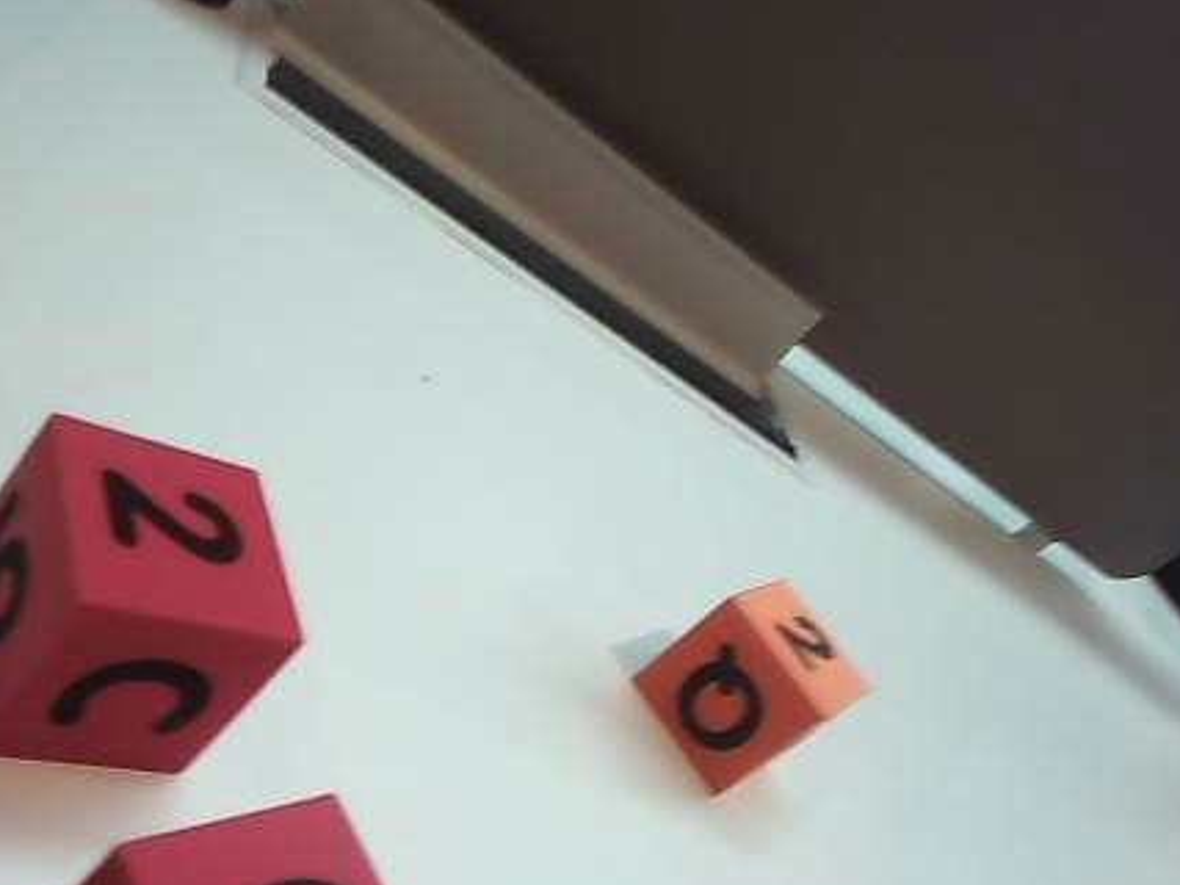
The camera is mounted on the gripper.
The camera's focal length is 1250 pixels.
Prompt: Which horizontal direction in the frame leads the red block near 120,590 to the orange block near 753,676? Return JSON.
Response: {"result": "right"}

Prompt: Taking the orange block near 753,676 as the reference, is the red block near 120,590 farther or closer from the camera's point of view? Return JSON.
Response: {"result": "closer"}

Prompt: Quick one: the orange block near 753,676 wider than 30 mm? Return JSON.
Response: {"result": true}

